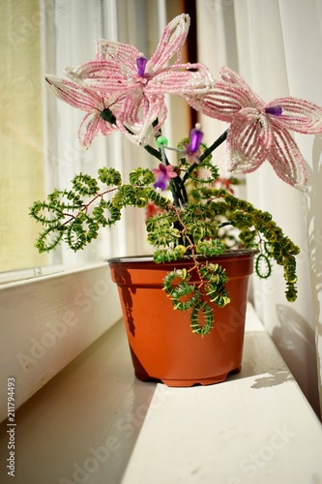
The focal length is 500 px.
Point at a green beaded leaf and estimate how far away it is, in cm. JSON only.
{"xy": [206, 317], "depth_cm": 38.7}
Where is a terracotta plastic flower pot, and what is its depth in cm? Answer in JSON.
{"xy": [174, 328], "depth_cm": 44.2}
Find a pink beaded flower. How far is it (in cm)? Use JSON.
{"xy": [142, 79], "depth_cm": 40.2}
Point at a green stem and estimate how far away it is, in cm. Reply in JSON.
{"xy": [206, 154], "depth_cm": 43.9}
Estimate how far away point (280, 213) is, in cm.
55.6
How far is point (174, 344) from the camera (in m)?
0.443
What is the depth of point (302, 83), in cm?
46.6
